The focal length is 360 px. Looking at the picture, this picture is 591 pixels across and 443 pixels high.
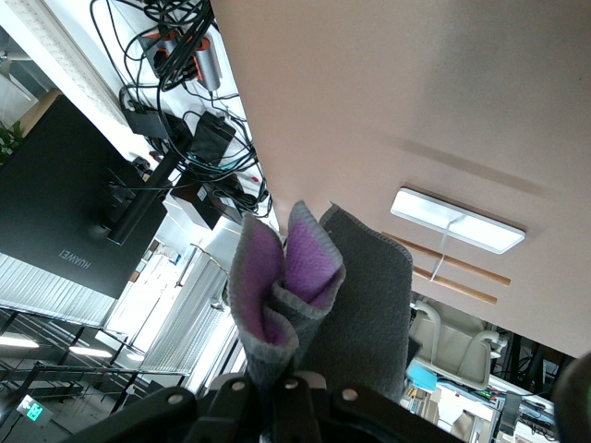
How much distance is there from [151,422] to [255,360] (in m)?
0.035

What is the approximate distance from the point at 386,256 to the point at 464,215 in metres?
0.561

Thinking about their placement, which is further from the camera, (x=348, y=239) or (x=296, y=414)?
(x=348, y=239)

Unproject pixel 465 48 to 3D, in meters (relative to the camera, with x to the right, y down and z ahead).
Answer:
(0.192, -0.200, 0.405)

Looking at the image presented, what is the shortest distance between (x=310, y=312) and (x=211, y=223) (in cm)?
115.4

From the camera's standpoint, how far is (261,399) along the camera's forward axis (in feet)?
0.395

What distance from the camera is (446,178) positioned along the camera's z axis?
62.4 cm

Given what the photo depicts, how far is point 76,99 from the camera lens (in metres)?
1.037

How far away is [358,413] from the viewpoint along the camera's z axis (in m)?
0.100

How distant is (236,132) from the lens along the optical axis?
0.831 metres

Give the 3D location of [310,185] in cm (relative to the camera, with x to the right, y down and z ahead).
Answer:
(3.2, -9.3, 87.6)

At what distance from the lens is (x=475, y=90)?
1.467 ft

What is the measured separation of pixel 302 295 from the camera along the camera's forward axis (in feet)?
0.537

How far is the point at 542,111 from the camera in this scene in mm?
429

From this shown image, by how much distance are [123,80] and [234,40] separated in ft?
1.464

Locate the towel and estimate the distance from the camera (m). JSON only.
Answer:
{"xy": [366, 287], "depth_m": 0.185}

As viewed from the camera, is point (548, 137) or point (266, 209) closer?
point (548, 137)

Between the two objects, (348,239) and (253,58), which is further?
(253,58)
